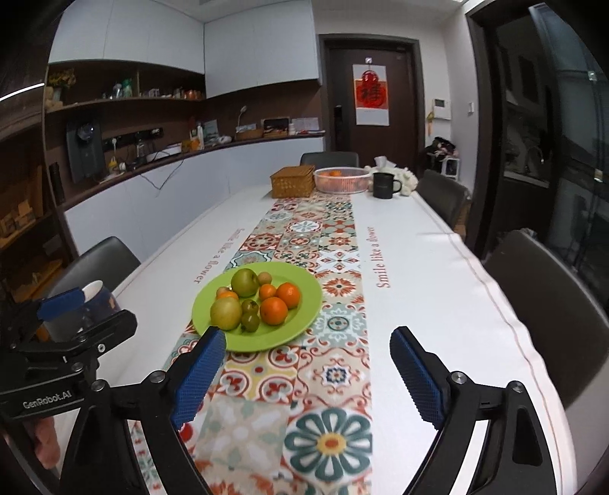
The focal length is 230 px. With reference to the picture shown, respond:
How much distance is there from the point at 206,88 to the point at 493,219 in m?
2.71

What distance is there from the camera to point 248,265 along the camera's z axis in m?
0.46

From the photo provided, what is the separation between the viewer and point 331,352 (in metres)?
0.30

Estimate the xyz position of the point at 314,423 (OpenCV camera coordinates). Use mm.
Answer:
(7, 176, 212)

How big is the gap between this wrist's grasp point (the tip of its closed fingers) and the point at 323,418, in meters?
0.16

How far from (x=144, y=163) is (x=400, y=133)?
2288 mm

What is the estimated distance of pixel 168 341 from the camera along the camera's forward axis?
318 millimetres

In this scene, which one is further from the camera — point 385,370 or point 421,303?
point 421,303

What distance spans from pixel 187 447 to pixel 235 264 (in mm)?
398

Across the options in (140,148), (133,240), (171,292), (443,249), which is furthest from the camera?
(140,148)

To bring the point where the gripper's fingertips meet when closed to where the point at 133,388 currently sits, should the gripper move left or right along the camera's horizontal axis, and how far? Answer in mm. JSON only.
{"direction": "left", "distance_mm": 66}

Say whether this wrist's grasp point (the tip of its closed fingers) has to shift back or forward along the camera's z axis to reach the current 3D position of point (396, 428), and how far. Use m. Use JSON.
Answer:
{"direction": "forward", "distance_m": 0.066}

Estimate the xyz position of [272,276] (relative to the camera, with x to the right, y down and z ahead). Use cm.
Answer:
(-6.8, 2.6, 44.2)

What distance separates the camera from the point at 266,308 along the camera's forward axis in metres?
0.33

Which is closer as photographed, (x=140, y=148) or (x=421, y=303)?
(x=421, y=303)

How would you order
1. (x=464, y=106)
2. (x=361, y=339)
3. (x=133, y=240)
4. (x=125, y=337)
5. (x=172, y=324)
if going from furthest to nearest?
(x=464, y=106)
(x=133, y=240)
(x=172, y=324)
(x=361, y=339)
(x=125, y=337)

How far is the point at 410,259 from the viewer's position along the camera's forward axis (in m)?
0.48

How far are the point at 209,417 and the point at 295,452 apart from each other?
0.360 ft

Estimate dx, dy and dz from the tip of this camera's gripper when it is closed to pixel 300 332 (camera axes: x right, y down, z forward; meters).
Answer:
(-0.011, 0.059, 0.178)

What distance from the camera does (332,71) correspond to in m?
1.74

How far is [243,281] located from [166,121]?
2056 millimetres

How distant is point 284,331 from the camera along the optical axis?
1.035ft

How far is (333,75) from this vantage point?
5.798ft

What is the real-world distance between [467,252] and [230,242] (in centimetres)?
62.0

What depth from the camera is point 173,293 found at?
0.43 metres

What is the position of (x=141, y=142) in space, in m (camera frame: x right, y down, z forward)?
(-1.212, -0.873, 1.220)

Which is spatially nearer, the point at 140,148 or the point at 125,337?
the point at 125,337
